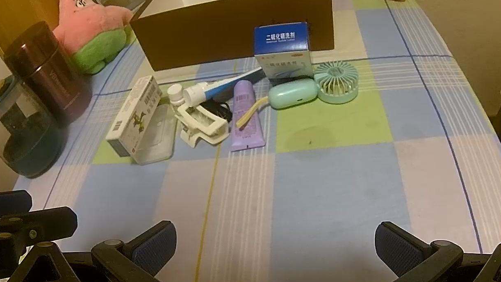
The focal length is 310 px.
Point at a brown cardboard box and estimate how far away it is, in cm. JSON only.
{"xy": [202, 15], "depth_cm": 44.6}
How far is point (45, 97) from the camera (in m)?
0.44
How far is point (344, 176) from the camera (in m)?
0.34
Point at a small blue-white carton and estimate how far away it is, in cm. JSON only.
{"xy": [281, 52], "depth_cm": 34.2}
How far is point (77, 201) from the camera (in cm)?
38.0
